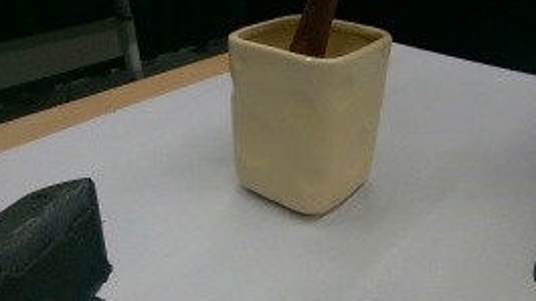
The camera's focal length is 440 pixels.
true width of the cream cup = 0.099m.
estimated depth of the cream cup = 0.247m.
